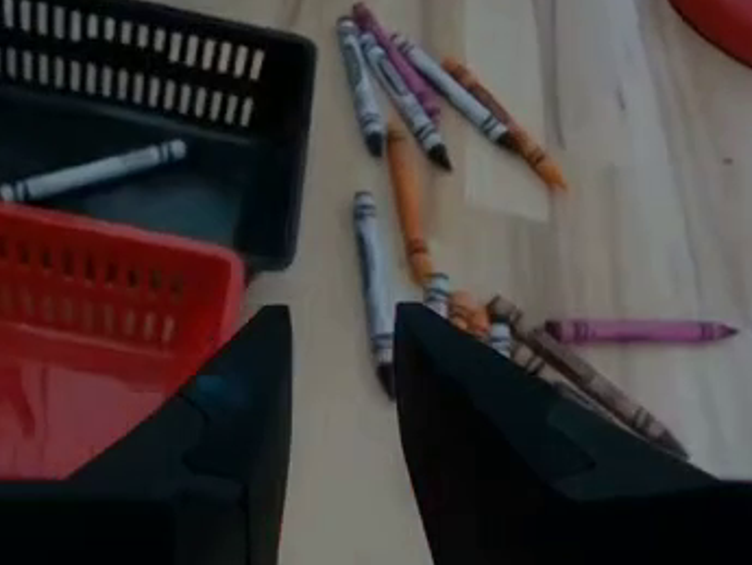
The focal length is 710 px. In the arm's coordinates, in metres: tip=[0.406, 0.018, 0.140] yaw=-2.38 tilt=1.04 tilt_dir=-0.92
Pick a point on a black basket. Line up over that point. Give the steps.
Black basket: at (31, 75)
Where the gripper would land: (215, 553)
Error right in the picture: about -0.093 m
Error up in the picture: about 0.182 m
Picture right, in the arm's axes = (cos(yaw), sin(yaw)) = (cos(-2.38), sin(-2.38)) = (-0.724, -0.690)
Picture up, in the arm's axes = (-sin(yaw), cos(yaw)) = (0.690, -0.724)
Move = error right * picture right + error up * picture up = -0.093 * (-0.724, -0.690) + 0.182 * (0.690, -0.724) = (0.193, -0.068) m
Target = tip + move = (0.406, 0.018) + (0.193, -0.068) = (0.599, -0.050) m
Distance to move = sqrt(0.193^2 + (-0.068)^2) = 0.205 m
Lined up before moving (within 0.02 m)? 0.205 >= 0.02, so no
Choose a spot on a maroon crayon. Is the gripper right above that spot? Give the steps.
Maroon crayon: at (574, 330)
Where the gripper would land: (215, 553)
Error right in the picture: about 0.140 m
Error up in the picture: about 0.089 m
Picture right, in the arm's axes = (cos(yaw), sin(yaw)) = (cos(-2.38), sin(-2.38)) = (-0.724, -0.690)
Picture up, in the arm's axes = (-sin(yaw), cos(yaw)) = (0.690, -0.724)
Move = error right * picture right + error up * picture up = 0.140 * (-0.724, -0.690) + 0.089 * (0.690, -0.724) = (-0.040, -0.161) m
Target = tip + move = (0.406, 0.018) + (-0.040, -0.161) = (0.366, -0.143) m
Distance to move = sqrt((-0.040)^2 + (-0.161)^2) = 0.166 m
Lined up (within 0.02 m)? 0.166 >= 0.02, so no
